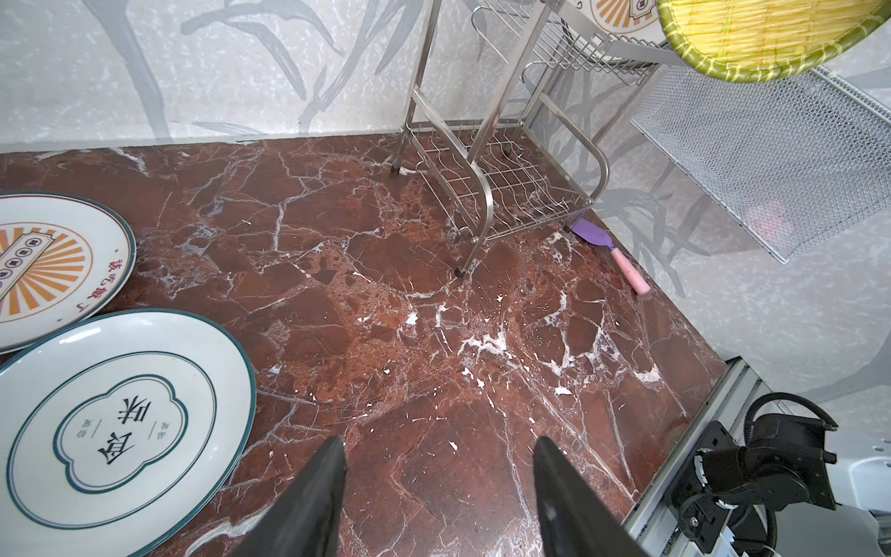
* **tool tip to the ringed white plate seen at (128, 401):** 14.0 inches
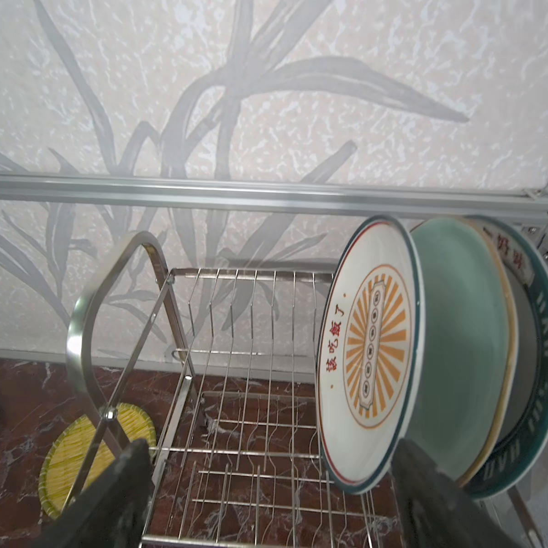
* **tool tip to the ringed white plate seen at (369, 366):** 7.1 inches
